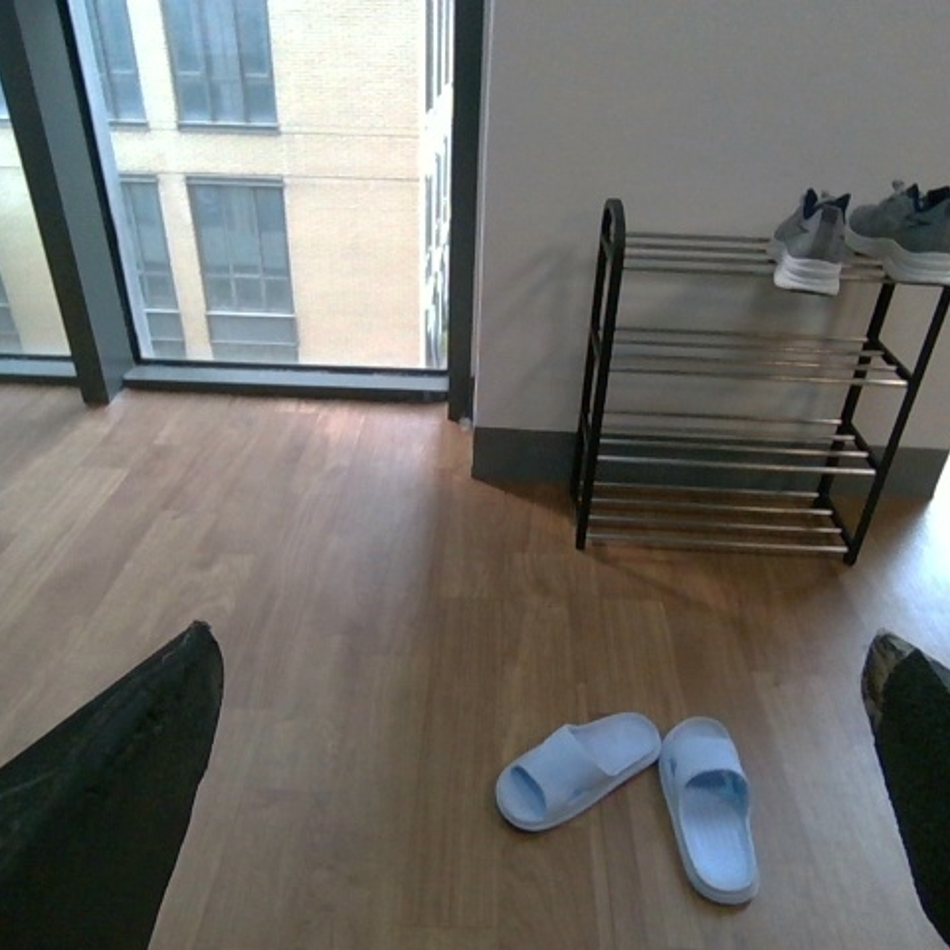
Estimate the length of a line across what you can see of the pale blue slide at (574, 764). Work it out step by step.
Physical size ≈ 8.4 cm
Opposite edges: (553, 732), (598, 799)
Apparent size = √((598 - 553)² + (799 - 732)²) = 81 px
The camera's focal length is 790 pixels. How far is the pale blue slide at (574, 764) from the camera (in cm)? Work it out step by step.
Depth = focal length · physical size / apparent size = 790 · 8.4 / 81 = 81.9 cm
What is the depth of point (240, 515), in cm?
135.3
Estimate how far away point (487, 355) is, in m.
1.32
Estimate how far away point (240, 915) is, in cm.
76.4
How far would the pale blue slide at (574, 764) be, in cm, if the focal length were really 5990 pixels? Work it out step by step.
Depth = focal length · physical size / apparent size = 5990 · 8.4 / 81 = 621.2 cm
